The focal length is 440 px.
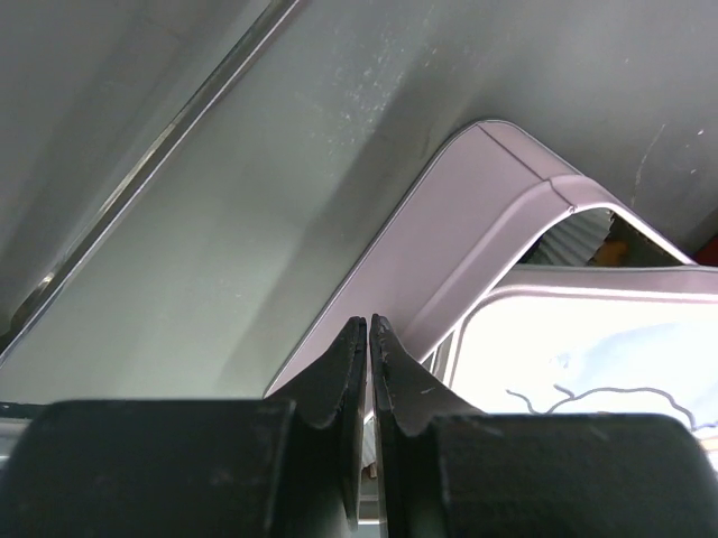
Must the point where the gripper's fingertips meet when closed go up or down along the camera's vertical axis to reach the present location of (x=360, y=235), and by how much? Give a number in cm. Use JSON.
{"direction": "up", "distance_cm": 3.2}

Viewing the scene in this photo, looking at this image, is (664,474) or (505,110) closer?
(664,474)

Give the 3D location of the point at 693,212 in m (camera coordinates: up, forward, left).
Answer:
(0.029, 0.220, -0.167)

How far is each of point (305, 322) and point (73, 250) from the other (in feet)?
0.297

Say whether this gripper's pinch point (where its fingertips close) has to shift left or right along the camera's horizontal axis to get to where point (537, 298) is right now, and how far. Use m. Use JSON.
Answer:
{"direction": "right", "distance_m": 0.052}

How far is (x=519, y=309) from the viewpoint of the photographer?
13.4 cm

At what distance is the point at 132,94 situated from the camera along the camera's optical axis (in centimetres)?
11.9

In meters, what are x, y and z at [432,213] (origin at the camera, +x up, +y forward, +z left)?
(0.019, 0.151, -0.023)

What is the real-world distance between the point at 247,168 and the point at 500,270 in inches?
3.34

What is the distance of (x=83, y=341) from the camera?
0.166 m

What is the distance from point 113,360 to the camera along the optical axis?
17.6 cm

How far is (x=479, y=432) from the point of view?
32 millimetres

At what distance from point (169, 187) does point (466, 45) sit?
0.339ft

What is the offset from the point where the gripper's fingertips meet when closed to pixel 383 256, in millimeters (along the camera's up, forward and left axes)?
(24, 17, -6)

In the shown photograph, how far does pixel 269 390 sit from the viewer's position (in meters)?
0.215

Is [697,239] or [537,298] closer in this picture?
[537,298]

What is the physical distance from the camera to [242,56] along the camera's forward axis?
0.395 ft

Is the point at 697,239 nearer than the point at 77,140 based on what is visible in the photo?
No

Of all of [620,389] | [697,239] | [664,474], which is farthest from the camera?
[697,239]

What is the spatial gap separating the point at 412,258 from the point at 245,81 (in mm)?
77

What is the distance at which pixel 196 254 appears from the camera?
0.512 feet

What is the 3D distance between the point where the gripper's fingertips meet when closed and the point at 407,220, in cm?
4.2

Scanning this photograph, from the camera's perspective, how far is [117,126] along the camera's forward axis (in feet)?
0.402

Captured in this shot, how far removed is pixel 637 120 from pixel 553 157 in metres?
0.063

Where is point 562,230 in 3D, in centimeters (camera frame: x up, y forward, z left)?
(1.6, 17.5, -7.9)

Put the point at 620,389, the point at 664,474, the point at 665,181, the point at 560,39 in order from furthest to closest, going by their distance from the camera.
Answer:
the point at 665,181 > the point at 620,389 > the point at 560,39 > the point at 664,474

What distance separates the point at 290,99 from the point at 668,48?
0.138 metres
